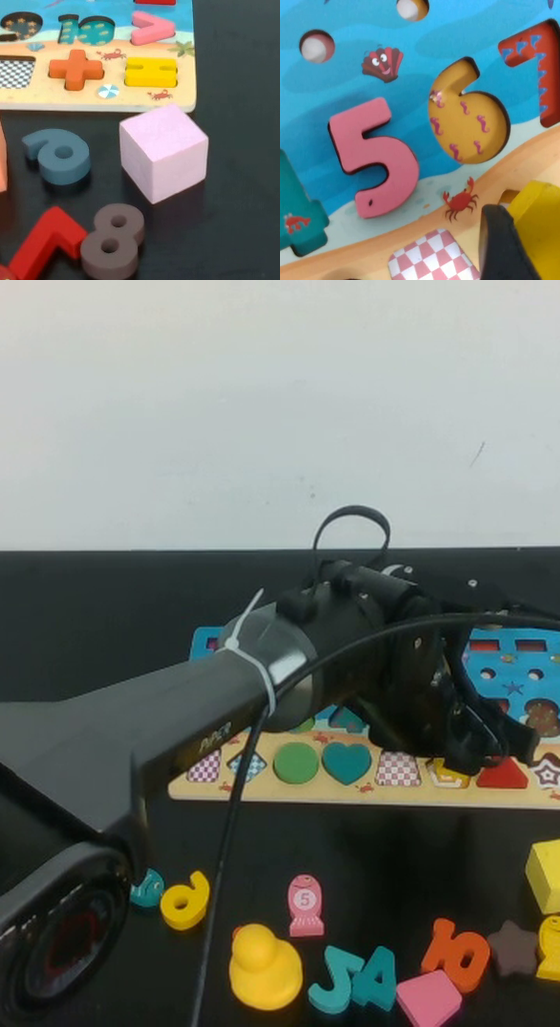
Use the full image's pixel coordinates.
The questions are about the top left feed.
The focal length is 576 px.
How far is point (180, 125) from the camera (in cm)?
27.5
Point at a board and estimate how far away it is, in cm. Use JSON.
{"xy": [172, 36], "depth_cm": 36.8}
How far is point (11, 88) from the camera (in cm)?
31.8
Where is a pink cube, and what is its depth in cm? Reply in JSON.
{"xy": [162, 151], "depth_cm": 25.8}
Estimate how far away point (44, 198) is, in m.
0.27
